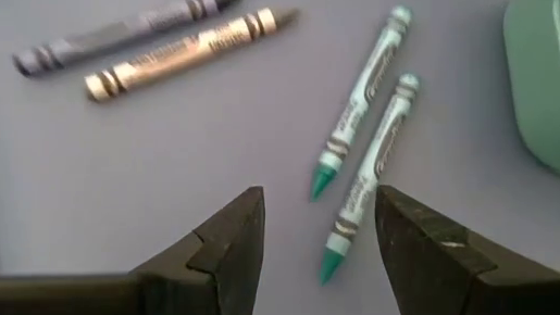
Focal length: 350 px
Compare the surface at column 518, row 48 with the surface at column 249, row 238: which one is closer to the camera? Reply in plain English. The surface at column 249, row 238, by the look of it.
Would you say the surface at column 407, row 208 or the surface at column 505, row 88 is farther from the camera? Reply in plain English. It would be the surface at column 505, row 88.
Let me check the distance from the surface at column 518, row 48 to the surface at column 249, row 238. Reply in plain English. That's roughly 137 mm.
The surface at column 407, row 208 and the surface at column 79, row 84: distance? Reply in plain English. The distance is about 133 mm.
Can you see whether the surface at column 79, row 84 or the surface at column 400, row 196 is farther from the camera? Reply in plain English. The surface at column 79, row 84, I'd say.
